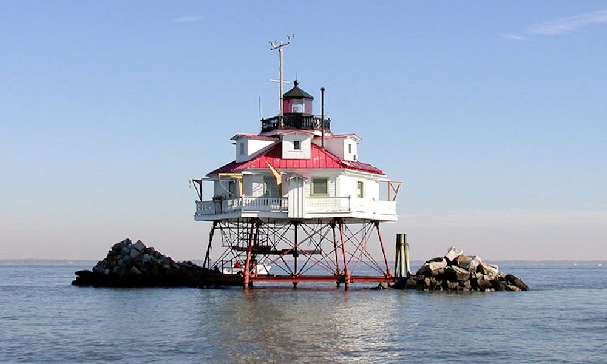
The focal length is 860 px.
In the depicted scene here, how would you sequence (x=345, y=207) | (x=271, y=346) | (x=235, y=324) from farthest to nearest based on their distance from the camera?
(x=345, y=207) > (x=235, y=324) > (x=271, y=346)

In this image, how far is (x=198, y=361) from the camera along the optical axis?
24.3m

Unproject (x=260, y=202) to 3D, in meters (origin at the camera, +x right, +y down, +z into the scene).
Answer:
(-2.31, 1.13, 46.59)

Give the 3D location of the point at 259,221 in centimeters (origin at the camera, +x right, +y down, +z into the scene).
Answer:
(-254, 226, 4969)

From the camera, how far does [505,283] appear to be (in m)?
53.7

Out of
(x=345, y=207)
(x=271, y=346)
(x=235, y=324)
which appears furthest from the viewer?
(x=345, y=207)

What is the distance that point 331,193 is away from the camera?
47.7 meters

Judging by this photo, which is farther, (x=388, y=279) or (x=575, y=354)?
(x=388, y=279)

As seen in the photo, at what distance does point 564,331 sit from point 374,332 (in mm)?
7822

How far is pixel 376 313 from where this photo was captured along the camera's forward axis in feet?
120

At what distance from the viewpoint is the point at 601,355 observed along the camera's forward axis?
2697 cm

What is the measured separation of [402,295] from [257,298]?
27.5 feet

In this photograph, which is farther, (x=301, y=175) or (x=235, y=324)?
(x=301, y=175)

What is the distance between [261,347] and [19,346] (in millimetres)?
8230

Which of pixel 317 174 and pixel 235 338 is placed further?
pixel 317 174

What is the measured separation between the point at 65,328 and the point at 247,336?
27.2 feet

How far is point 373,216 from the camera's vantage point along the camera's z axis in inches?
1921

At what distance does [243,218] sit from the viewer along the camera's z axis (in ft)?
159

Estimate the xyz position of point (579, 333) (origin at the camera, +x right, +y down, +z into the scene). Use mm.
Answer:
(10503, 5753, 32719)

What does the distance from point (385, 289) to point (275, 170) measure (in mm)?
10450

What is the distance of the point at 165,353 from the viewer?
25.9 m

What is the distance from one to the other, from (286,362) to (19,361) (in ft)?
25.8

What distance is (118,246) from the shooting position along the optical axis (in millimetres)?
62062
